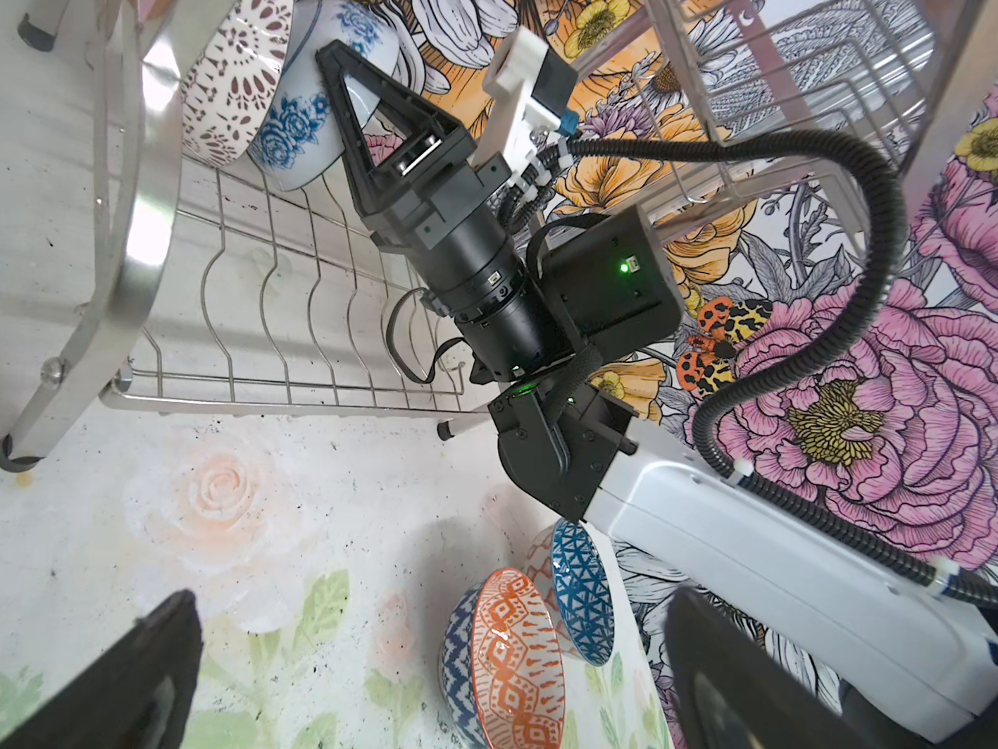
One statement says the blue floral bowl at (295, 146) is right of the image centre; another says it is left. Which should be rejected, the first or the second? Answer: the first
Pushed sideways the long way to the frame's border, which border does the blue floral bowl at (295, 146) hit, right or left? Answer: right
